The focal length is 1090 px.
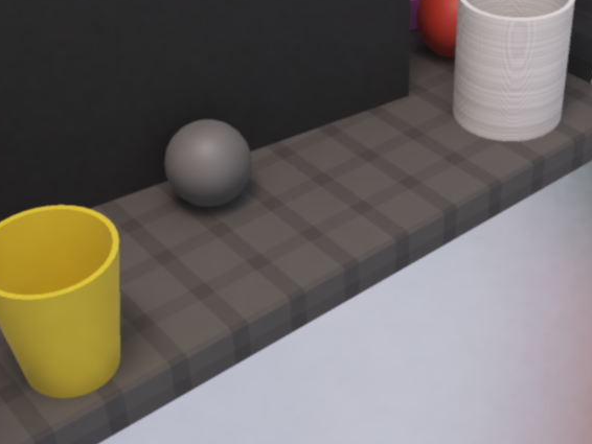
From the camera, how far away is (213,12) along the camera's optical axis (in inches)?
27.25

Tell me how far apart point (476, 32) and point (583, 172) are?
1591 millimetres

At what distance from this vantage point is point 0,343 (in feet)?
2.06

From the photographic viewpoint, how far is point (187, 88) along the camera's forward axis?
2.341 feet

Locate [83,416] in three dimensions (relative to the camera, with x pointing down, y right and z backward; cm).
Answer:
(10.4, -11.4, -58.5)

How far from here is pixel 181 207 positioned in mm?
722

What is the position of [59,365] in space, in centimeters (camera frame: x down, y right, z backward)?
(7.5, -12.4, -57.2)

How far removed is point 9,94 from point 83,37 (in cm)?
5.6

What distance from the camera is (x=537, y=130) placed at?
2.500 ft

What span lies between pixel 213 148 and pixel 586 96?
29.7cm

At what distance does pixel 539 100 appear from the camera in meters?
0.75

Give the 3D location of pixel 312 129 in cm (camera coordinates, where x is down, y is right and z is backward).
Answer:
(-6.7, 1.2, -78.7)

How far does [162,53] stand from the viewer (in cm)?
69.0

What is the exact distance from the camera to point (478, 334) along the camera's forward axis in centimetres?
189.0

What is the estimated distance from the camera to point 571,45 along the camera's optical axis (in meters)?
0.82
